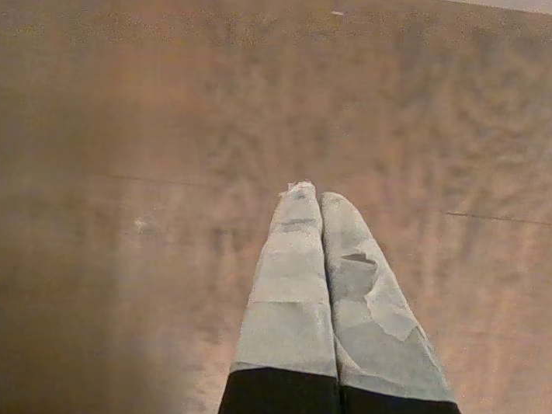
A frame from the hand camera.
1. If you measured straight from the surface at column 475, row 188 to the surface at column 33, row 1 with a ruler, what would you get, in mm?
508
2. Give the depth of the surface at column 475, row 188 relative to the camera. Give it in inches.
21.8
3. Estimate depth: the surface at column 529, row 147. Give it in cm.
55.1
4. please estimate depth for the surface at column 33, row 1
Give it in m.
0.517
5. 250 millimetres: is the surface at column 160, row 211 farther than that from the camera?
yes
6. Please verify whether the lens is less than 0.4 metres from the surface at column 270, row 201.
no
